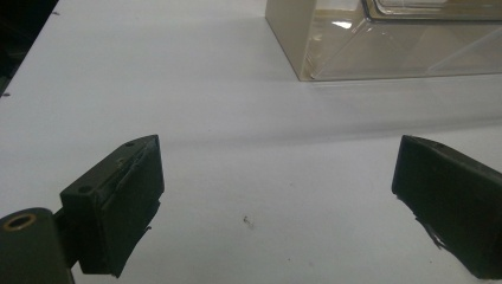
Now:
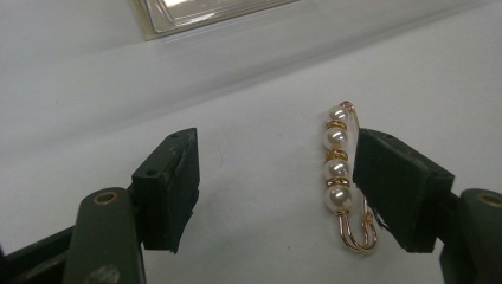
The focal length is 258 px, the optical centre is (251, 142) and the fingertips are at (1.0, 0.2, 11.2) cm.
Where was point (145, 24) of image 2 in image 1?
[302, 68]
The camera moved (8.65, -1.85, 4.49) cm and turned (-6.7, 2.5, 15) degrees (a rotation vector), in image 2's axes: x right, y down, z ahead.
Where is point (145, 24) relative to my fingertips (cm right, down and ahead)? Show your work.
Match in image 1: (302, 68)
Lens distortion: small
Without the rotation = (302, 68) rotated by (6.7, -2.5, -15) degrees = (267, 25)
Parallax in x = 267 - 145 = 122 px
Pixels from centre = 267 - 251 = 16 px
Depth = (focal length * move right - pixels from centre * move ahead) / parallax = (258 * 8.65 - 16 * 4.49) / 122 = (2231.7 - 71.84) / 122 = 2159.86 / 122 = 17.7 cm
Right of the camera ≈ -7.4 cm
Down from the camera ≈ -8.2 cm
From the fingertips = (right, down, depth) - fingertips = (-7.4, -8.2, 17.7) - (1.0, 0.2, 11.2) = (-8.4, -8.4, 6.5) cm
Would closing now pinch that exact spot? no
